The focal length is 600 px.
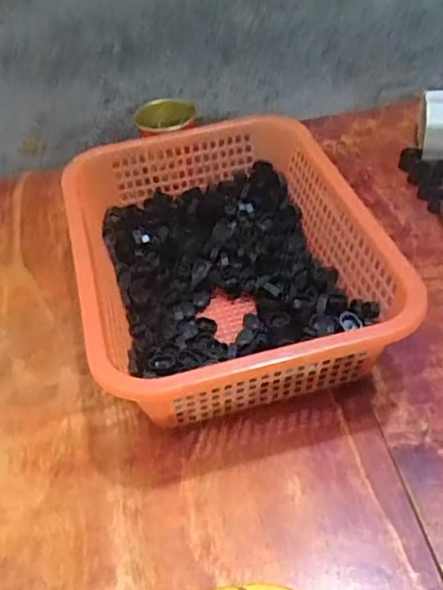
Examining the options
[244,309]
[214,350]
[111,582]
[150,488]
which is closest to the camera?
[111,582]

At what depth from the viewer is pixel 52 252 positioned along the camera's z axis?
648 millimetres

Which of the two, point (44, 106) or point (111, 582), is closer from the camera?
point (111, 582)

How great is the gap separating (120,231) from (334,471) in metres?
0.321

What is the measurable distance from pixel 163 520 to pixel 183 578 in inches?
1.77

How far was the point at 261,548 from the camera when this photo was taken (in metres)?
0.402

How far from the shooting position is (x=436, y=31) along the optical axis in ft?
2.525

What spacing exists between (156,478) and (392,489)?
0.174 m

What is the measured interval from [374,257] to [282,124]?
21.2 cm

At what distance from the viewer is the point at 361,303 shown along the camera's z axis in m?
0.505

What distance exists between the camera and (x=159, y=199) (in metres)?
0.648

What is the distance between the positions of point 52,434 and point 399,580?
282 millimetres

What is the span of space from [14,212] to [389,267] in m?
0.449

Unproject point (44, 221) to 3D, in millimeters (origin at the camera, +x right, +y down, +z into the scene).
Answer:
(-203, -83, 692)

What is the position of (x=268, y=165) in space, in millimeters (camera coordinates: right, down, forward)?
(51, -139, 661)

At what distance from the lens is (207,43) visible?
28.43 inches

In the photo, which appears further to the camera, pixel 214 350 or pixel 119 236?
pixel 119 236

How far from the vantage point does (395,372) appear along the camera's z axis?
49.6 centimetres

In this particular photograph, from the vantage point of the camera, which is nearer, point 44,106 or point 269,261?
point 269,261

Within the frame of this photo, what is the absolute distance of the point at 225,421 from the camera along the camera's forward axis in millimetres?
469

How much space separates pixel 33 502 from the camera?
17.36 inches

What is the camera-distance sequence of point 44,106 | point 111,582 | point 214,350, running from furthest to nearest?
point 44,106 → point 214,350 → point 111,582

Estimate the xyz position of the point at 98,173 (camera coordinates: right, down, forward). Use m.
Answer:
(-0.127, -0.123, 0.624)
